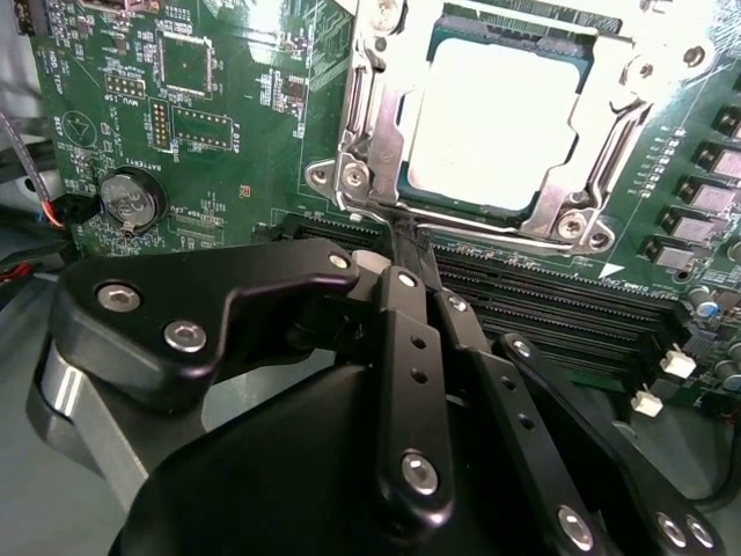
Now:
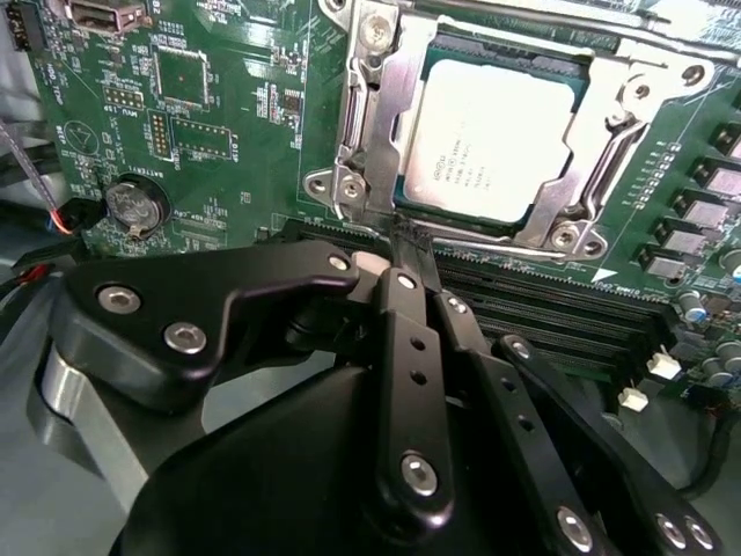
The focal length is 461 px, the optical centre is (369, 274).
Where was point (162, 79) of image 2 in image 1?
[166, 66]
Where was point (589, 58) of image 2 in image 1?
[593, 37]
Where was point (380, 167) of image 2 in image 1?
[384, 153]
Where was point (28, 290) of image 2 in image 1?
[10, 287]
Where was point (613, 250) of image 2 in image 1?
[619, 243]
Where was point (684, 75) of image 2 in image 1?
[686, 59]
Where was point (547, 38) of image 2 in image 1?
[551, 18]
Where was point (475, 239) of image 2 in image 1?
[480, 229]
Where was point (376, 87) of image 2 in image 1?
[382, 70]
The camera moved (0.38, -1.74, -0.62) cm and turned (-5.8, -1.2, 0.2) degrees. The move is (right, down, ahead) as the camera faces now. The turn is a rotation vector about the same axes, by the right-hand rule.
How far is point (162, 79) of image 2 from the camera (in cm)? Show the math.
Match in image 1: (166, 66)
Lens distortion: small
Corrected for the turn = (166, 66) rotated by (5.8, 1.2, -0.2) degrees = (166, 10)
Shift in y = 10 - 79 = -69 px
Pixels from centre = 10 - 274 = -264 px
Depth = (focal length * move down - pixels from centre * move ahead) / shift = (461 * (-1.74) - (-264) * (-0.62)) / (-69) = (-802.14 - 163.68) / (-69) = -965.82 / (-69) = 14.0 cm
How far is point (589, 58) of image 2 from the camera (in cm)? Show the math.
Match in image 1: (593, 37)
Lens distortion: small
Corrected for the turn = (593, 37) rotated by (5.8, 1.2, -0.2) degrees = (618, -29)
Shift in y = -29 - 58 = -87 px
Pixels from centre = -29 - 274 = -303 px
Depth = (focal length * move down - pixels from centre * move ahead) / shift = (461 * (-1.74) - (-303) * (-0.62)) / (-87) = (-802.14 - 187.86) / (-87) = -990 / (-87) = 11.4 cm
